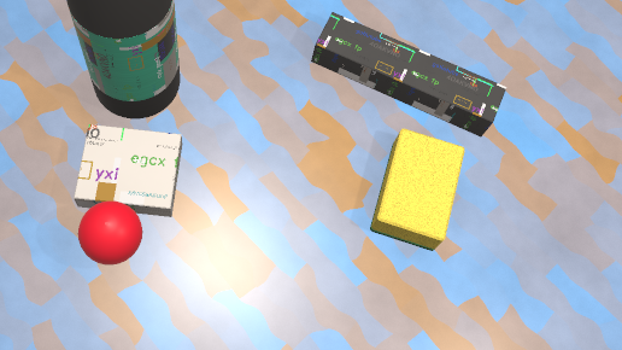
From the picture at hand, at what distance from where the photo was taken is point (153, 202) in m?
0.680

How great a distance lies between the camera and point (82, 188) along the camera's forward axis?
676mm

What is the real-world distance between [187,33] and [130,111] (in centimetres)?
11.4

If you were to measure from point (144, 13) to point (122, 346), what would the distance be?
0.292 metres

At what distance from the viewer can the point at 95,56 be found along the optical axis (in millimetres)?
628

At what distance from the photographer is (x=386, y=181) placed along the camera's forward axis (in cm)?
71.1

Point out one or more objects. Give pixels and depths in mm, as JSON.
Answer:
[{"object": "box", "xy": [408, 74], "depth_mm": 748}, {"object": "ball", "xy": [110, 232], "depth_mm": 637}]

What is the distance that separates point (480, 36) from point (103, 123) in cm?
40.7

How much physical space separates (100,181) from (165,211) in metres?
0.066

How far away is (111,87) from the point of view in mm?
676

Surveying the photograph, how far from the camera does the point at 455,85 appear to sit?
0.750 meters

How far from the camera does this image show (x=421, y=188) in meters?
0.706

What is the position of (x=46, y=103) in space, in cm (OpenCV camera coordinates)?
(-26.3, -7.1, 73.0)

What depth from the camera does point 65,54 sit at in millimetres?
751

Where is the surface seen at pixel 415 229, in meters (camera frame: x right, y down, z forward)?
(0.093, 0.049, 0.691)
